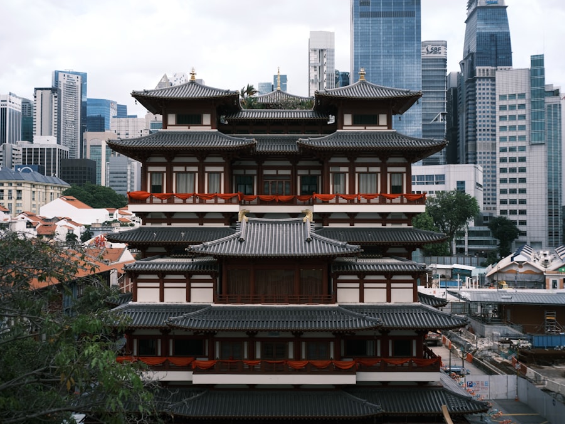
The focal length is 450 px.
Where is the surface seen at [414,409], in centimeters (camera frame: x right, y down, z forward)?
(672, 1010, 2306)

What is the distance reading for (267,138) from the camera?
2933 centimetres

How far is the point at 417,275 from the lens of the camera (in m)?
25.0

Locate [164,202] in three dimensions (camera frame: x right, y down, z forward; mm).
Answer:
(-7004, -546, 26503)

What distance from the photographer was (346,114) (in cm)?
2845

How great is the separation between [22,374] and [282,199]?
16.9 meters

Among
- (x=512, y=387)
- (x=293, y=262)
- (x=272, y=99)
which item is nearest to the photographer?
(x=293, y=262)

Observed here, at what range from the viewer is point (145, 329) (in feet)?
80.6

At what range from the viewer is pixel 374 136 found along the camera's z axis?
2788cm

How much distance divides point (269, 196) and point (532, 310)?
35852 mm

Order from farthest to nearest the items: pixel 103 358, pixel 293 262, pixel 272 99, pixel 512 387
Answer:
pixel 272 99 > pixel 512 387 > pixel 293 262 > pixel 103 358

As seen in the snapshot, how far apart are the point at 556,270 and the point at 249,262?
50446mm

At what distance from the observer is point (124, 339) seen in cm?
2965

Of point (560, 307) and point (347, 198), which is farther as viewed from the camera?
point (560, 307)

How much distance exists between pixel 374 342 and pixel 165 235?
13.3 metres

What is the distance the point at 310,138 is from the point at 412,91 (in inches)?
288

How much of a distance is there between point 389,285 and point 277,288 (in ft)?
20.9

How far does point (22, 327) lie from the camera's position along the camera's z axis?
12878mm

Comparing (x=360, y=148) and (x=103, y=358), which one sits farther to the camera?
(x=360, y=148)

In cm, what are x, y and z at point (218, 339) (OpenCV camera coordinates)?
(-342, 678, 2399)

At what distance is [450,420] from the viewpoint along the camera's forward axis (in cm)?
2242

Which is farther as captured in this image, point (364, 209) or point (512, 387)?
point (512, 387)

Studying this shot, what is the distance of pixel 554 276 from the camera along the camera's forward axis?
57.9m
